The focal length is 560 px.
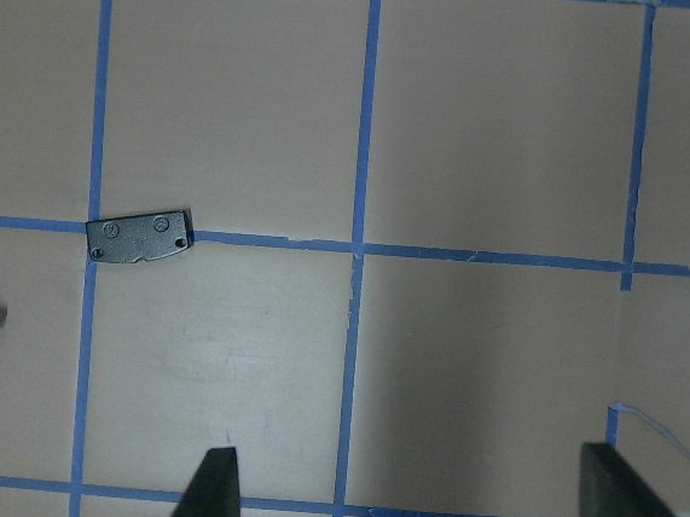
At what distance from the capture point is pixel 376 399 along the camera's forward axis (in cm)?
50.8

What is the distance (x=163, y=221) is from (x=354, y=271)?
0.573 feet

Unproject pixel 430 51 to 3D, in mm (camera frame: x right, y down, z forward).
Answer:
(77, -185, 497)

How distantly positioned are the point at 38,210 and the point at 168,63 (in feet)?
0.58

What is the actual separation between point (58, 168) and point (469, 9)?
39.6 centimetres

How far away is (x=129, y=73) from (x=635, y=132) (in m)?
0.46

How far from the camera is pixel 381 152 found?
1.646 ft

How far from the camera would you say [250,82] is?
50.4cm

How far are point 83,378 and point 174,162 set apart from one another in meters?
0.21

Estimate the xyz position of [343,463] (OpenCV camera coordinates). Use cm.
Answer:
(-0.1, 18.6, 51.1)

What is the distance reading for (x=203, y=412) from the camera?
515 millimetres

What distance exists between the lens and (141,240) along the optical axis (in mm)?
502

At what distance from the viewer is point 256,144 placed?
506 mm

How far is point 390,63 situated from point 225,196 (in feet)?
0.62

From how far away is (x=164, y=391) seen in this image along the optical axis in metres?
0.52

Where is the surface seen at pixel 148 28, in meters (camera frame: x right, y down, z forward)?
(-0.176, -0.206, 0.506)

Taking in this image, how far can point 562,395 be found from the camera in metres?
0.50

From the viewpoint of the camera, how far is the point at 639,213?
0.49m
